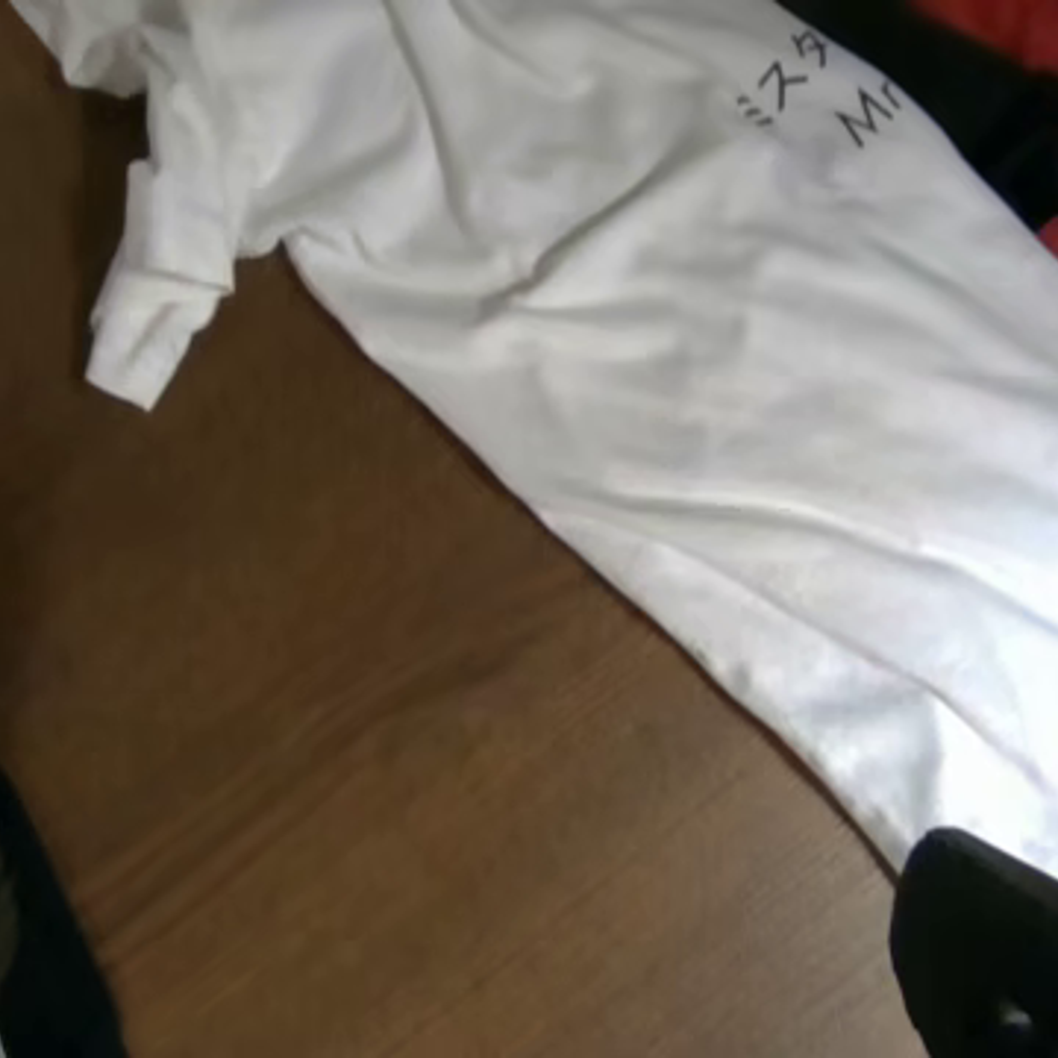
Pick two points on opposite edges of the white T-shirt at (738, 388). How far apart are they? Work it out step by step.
True size ≈ 18.6 cm
Endpoints: (618, 589), (911, 101)
Size in the image = √((911 − 618)² + (589 − 101)²) = 569 px
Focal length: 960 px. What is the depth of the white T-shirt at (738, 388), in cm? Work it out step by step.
Depth = focal length × true size / size in the image = 960 × 18.6 / 569 = 31.4 cm
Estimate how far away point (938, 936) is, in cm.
8.8
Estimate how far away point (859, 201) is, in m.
0.306
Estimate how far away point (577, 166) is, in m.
0.315
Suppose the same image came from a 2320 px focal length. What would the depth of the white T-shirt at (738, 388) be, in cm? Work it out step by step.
Depth = focal length × true size / size in the image = 2320 × 18.6 / 569 = 75.8 cm
